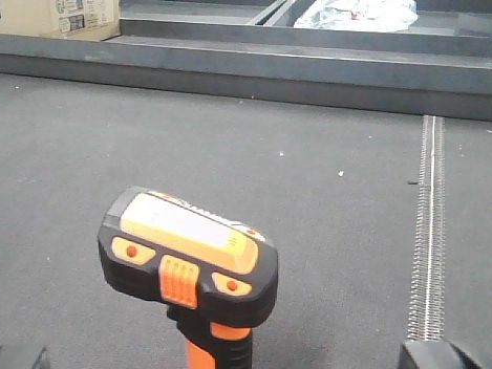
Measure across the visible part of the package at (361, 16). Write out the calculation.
True size ≈ 32.6 cm
Opposite edges: (301, 16), (416, 16)
Apparent size = 416 - 301 = 115 px
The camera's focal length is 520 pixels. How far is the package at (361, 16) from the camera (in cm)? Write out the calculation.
Distance from the camera = focal length · true size / apparent size = 520 · 32.6 / 115 = 147.4 cm
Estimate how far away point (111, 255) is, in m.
0.29
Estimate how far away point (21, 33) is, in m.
1.01
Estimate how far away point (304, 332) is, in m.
0.47
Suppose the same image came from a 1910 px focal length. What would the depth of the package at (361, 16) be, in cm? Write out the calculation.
Distance from the camera = focal length · true size / apparent size = 1910 · 32.6 / 115 = 541.4 cm
